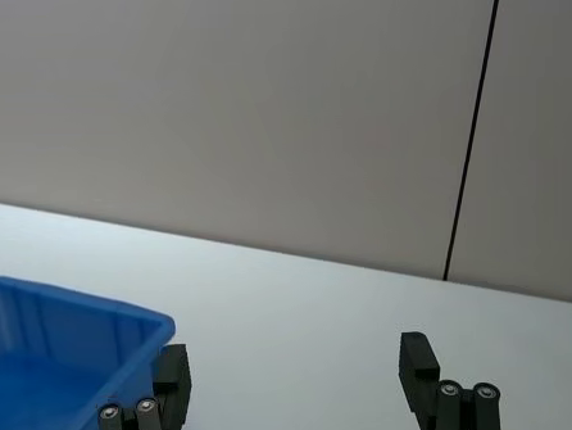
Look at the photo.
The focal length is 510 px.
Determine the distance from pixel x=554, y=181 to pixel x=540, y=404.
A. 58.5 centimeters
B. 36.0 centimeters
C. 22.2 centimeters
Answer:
C
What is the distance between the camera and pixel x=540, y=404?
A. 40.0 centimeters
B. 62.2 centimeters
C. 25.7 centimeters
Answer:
A
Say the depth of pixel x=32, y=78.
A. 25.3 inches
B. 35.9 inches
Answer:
A
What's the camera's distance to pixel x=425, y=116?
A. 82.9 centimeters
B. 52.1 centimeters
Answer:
B
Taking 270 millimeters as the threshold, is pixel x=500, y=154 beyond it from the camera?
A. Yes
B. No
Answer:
A
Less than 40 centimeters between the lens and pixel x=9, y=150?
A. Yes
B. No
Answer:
B
